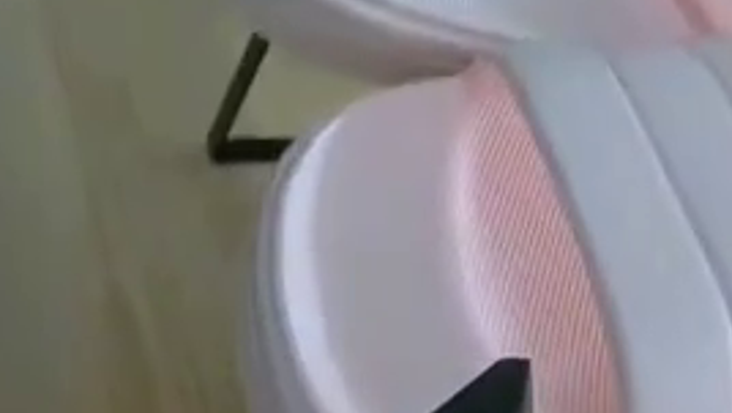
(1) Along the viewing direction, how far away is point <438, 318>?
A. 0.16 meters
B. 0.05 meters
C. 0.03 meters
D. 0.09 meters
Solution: A. 0.16 meters
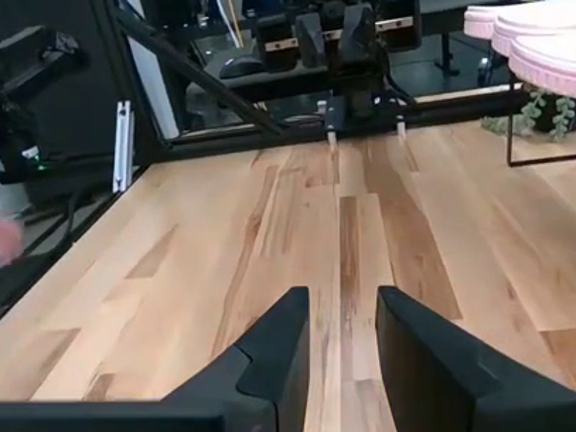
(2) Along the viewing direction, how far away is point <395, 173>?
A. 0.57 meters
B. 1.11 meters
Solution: A. 0.57 meters
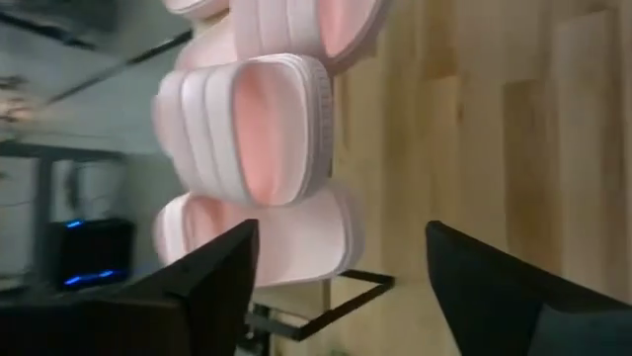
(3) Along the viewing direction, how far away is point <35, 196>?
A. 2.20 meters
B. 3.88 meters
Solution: A. 2.20 meters
